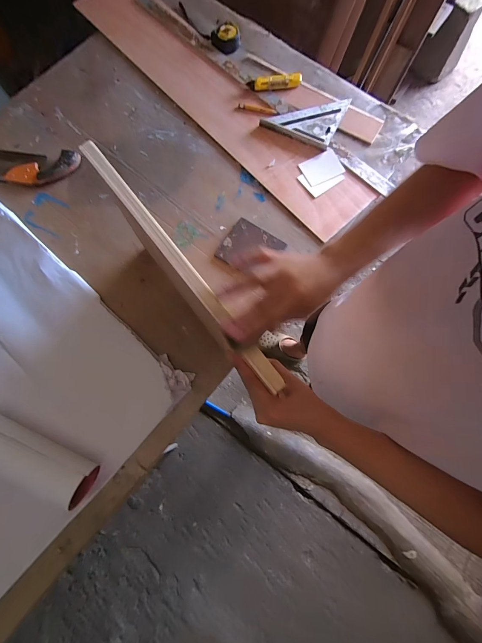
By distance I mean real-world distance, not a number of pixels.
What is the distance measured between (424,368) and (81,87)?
1016 millimetres

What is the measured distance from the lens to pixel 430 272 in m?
0.29

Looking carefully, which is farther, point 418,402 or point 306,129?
point 306,129

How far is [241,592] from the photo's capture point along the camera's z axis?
1.14 m

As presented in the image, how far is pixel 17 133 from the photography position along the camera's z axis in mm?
735

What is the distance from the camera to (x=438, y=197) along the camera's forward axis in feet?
1.11

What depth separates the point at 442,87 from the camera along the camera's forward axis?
1746 millimetres

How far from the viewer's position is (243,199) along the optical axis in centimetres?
70.1

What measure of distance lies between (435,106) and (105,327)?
2.08 m

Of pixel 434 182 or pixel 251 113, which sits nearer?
pixel 434 182

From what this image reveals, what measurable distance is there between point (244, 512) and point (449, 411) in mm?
1208

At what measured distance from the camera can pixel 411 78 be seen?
164.6 centimetres

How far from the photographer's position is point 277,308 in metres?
0.33

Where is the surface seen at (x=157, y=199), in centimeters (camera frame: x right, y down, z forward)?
(-20.4, -29.5, 69.7)

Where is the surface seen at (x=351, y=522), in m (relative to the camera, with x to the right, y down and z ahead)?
(0.470, 0.859, 1.212)

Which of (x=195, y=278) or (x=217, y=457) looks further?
(x=217, y=457)

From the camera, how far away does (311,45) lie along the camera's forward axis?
1338 millimetres

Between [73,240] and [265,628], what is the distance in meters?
1.58

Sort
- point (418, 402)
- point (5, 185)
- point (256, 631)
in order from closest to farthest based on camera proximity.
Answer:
point (418, 402)
point (5, 185)
point (256, 631)

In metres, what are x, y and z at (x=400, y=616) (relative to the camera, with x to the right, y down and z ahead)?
(0.687, 1.281, 1.226)

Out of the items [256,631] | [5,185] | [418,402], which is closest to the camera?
[418,402]

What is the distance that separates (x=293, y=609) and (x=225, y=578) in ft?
1.01

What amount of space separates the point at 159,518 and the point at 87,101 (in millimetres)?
1483
